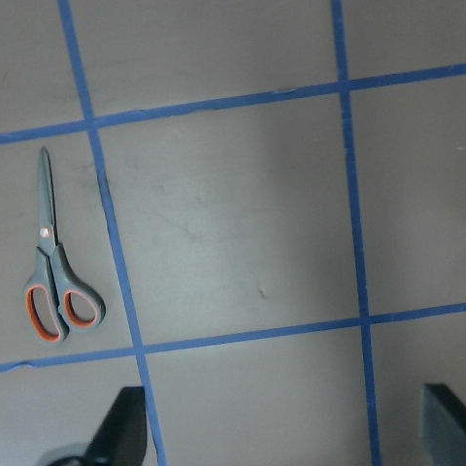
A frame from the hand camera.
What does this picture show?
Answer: A pair of grey scissors with orange-lined handles lies on a grey surface marked with blue lines.
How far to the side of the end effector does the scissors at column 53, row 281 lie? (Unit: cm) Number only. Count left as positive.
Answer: 20.9
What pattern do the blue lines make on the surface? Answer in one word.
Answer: Grid
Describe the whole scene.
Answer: The camera looks down at a grey, slightly scuffed surface divided into sections by blue lines. A closed pair of scissors with grey and orange handles lies on the left, with its blades pointing toward the top of the picture. Dark, blurry parts of what looks like the gripper show at the bottom left and bottom right, and the middle section is empty.
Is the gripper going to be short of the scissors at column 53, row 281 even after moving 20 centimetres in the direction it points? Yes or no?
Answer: Yes
